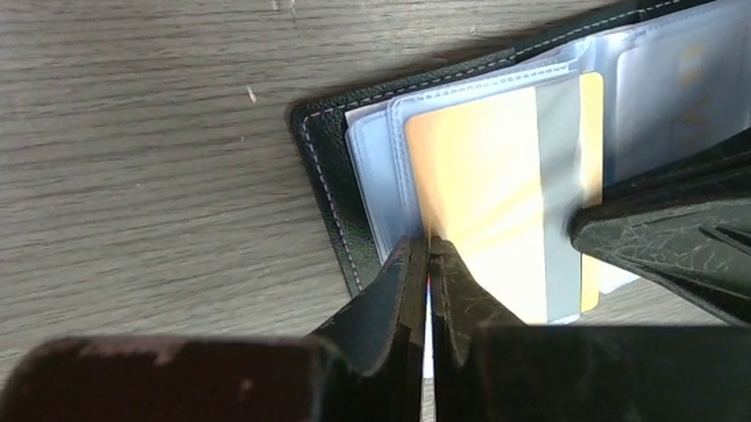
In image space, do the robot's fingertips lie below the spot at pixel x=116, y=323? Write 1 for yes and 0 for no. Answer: 0
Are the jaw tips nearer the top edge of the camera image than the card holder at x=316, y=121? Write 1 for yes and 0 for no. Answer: 0
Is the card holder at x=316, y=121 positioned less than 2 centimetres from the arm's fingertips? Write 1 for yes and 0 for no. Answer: 0
